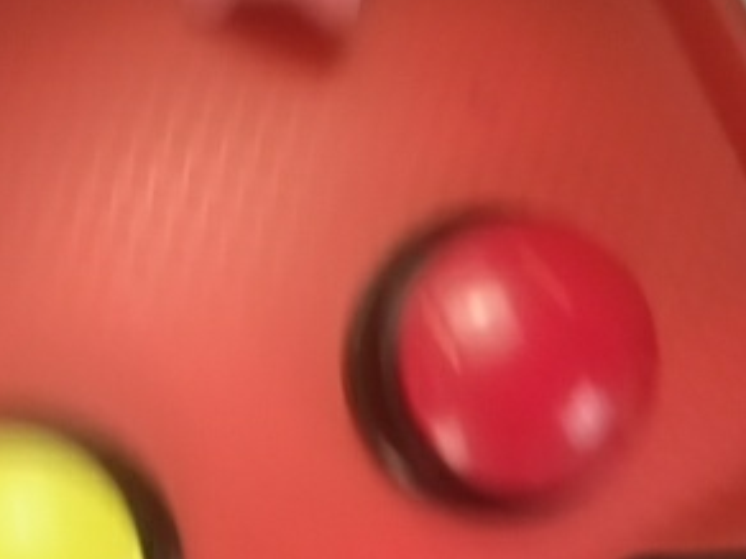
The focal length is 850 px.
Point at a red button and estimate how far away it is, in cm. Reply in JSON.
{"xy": [525, 327], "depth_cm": 21.4}
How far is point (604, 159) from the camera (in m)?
0.26
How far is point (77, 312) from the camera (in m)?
0.24
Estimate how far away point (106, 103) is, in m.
0.24
